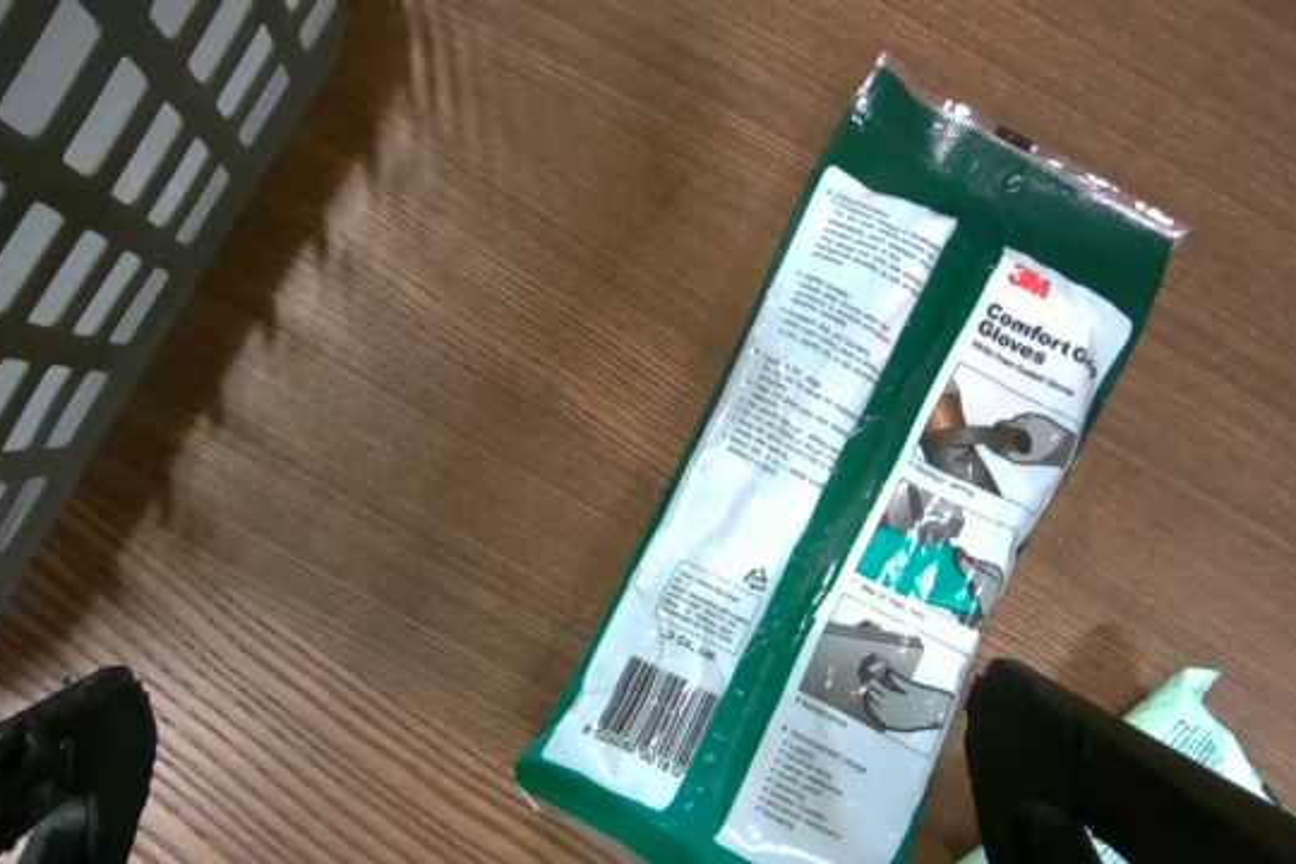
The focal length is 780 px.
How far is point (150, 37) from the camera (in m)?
0.179
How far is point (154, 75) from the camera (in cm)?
18.8
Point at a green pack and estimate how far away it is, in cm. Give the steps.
Pixel: (738, 745)
Edge pixels: (700, 426), (1007, 579)
Span in the image = sqrt((1007 - 700)^2 + (579 - 426)^2) = 343 px
Physical span: about 12.2 cm
Depth = focal length * physical span / span in the image = 780 * 12.2 / 343 = 27.7 cm
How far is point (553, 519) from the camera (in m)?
0.288
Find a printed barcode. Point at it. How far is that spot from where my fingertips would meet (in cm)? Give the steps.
Where the fingertips would meet: at (555, 710), depth: about 9.5 cm
Printed barcode: at (658, 716), depth: about 27.0 cm
Forward = object depth - fingertip depth = 27.0 - 9.5 = 17.5 cm
Right of the fingertips: about 3.4 cm
Down from the fingertips: about 6.4 cm
Total distance = sqrt(forward^2 + right^2 + down^2) = sqrt(17.5^2 + 3.4^2 + 6.4^2) = 18.9 cm
